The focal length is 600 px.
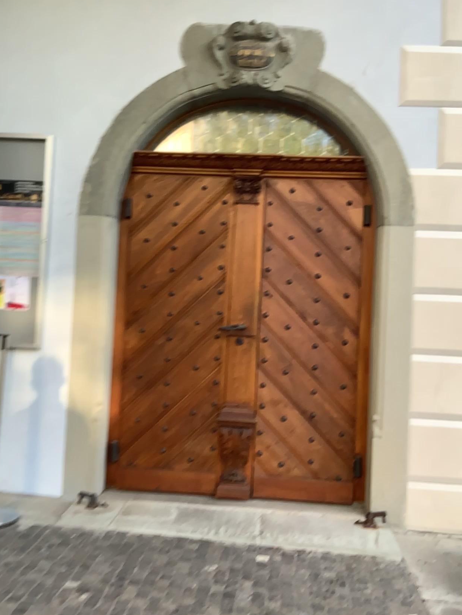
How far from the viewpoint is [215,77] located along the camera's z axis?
3685 mm

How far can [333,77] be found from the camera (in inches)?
144

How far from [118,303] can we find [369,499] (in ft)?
6.41

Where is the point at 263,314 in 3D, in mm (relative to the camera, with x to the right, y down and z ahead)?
(206, 45, 3819)

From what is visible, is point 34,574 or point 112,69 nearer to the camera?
point 34,574

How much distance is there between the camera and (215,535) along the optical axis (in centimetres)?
346

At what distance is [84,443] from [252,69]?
8.41 ft

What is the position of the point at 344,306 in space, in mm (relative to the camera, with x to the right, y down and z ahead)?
(723, -8, 3823)

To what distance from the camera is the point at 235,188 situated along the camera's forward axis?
151 inches

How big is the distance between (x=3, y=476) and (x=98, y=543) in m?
0.83

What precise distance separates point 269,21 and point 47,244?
1.97 metres

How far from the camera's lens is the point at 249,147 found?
392 centimetres

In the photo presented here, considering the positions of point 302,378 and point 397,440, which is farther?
point 302,378

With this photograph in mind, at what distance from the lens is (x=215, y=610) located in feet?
8.77

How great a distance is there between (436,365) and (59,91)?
288 centimetres

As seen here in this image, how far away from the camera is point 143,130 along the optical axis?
12.2 feet

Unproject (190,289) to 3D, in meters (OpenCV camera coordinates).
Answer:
(-0.26, -0.12, 3.84)

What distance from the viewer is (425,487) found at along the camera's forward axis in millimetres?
3589

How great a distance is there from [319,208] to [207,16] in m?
1.41

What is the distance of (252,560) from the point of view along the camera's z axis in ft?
10.5
